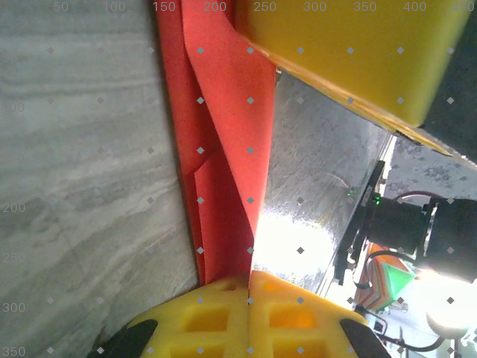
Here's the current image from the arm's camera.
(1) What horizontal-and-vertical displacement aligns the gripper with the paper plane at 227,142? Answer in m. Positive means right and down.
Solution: -0.005, -0.050
